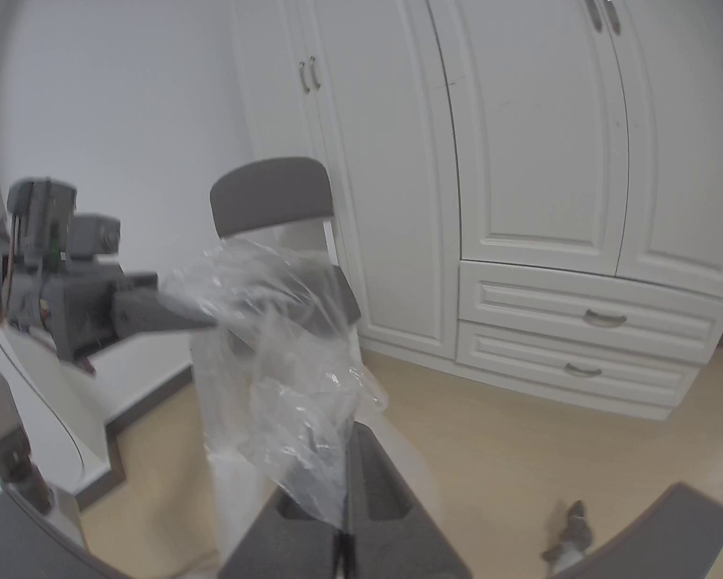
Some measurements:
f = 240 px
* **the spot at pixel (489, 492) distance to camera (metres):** 0.456
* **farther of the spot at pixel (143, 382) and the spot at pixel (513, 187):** spot at pixel (143, 382)
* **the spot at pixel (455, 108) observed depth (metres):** 0.482
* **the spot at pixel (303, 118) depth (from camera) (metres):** 0.703
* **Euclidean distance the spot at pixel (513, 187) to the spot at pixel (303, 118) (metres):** 0.664
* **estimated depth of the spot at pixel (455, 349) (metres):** 0.782
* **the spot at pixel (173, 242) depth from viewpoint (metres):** 0.844
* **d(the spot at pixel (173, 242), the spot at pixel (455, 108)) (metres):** 1.096
